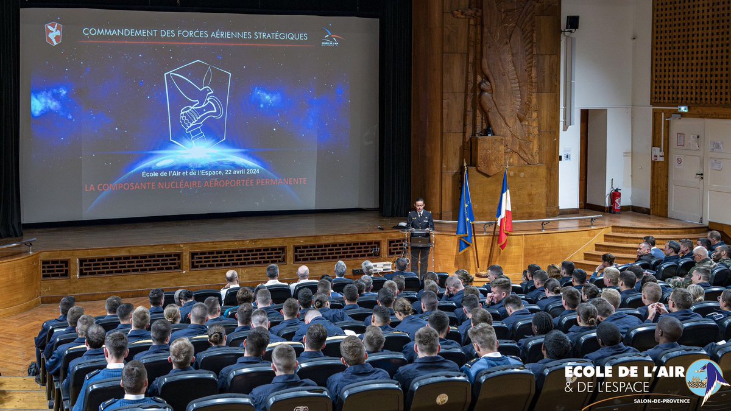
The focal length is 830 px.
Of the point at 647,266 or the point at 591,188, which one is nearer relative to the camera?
the point at 647,266

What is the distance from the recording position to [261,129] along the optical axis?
1325 centimetres

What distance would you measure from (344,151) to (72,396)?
8.88 meters

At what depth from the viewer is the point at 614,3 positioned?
1477 cm

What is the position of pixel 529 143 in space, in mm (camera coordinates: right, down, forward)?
(2684, -1016, 13570)

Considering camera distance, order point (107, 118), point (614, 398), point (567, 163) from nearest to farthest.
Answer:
point (614, 398), point (107, 118), point (567, 163)

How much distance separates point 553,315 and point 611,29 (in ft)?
30.2

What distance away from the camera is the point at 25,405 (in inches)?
271

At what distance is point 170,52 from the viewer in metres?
12.6

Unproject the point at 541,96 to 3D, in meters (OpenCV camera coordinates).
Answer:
(2.92, -1.80, 13.73)

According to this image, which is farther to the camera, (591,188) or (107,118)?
(591,188)

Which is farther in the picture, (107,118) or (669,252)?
(107,118)

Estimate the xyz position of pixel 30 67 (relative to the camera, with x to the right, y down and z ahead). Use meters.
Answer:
(-4.81, -1.99, 11.94)

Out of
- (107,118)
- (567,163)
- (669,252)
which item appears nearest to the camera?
(669,252)

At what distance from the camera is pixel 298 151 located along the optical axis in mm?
13547

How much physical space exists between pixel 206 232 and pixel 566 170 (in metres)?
6.53

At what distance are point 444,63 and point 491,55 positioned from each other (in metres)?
0.75

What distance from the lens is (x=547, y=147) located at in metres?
13.9

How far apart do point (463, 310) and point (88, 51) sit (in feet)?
25.3

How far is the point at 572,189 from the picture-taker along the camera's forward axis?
585 inches

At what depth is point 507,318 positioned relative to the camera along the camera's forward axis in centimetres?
691

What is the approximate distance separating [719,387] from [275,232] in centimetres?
785

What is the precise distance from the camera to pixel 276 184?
44.3 ft
